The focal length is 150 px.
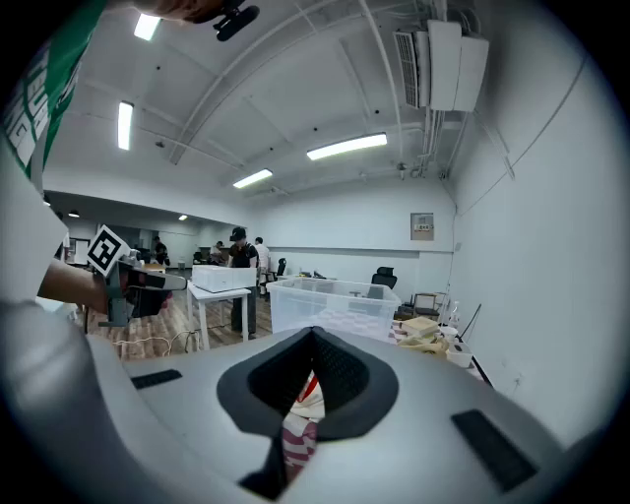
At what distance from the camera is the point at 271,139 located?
246.0cm

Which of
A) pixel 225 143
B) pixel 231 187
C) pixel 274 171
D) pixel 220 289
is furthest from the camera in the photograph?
pixel 231 187

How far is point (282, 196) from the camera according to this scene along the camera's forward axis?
14.438 ft

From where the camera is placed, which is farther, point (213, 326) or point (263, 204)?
point (263, 204)

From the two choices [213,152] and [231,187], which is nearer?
[213,152]

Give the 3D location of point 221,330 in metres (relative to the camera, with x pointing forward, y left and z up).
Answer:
(1.951, 1.414, -1.147)

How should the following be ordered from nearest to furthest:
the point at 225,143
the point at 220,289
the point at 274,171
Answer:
the point at 220,289
the point at 225,143
the point at 274,171

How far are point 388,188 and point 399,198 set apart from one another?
0.329m

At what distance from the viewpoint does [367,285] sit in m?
0.934

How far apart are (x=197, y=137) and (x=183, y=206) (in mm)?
1912

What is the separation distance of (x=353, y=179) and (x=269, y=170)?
1928mm

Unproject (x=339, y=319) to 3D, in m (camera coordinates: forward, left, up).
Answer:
(0.600, -0.108, -0.270)

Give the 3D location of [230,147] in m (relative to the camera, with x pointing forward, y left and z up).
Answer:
(2.587, 1.811, 2.384)

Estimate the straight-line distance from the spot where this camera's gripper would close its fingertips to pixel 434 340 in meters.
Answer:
0.654

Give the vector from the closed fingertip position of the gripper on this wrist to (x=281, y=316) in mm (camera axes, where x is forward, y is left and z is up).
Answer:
(602, 156, -251)

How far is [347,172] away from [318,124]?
1185mm

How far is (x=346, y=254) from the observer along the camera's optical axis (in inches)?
135.18

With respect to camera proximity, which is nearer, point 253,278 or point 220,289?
point 220,289

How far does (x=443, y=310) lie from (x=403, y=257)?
1299mm

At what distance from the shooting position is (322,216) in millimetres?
3681

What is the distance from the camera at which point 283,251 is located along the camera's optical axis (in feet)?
14.609

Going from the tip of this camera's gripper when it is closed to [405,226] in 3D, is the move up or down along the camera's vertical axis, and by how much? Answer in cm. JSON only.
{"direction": "up", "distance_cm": 64.4}

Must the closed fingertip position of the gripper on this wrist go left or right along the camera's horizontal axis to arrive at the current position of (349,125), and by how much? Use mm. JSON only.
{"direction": "right", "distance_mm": 611}

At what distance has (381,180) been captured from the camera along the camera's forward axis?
2962mm

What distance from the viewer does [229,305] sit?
297.9 cm

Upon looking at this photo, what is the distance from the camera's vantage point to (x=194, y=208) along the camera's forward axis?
3.354 meters

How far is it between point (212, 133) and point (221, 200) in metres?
2.204
